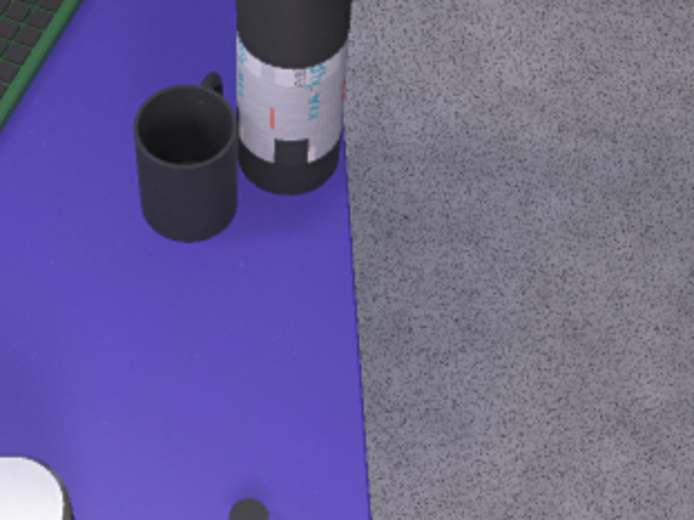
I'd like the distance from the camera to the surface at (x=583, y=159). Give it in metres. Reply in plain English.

I'd say 2.20m.

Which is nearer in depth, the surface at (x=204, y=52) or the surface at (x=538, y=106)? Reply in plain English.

The closer one is the surface at (x=204, y=52).

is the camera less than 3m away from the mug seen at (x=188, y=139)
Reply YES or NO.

YES

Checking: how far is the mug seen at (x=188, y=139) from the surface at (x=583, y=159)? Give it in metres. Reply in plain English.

The distance is about 1.10m.

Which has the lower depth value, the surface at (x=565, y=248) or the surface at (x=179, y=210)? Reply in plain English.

The surface at (x=179, y=210) is in front.

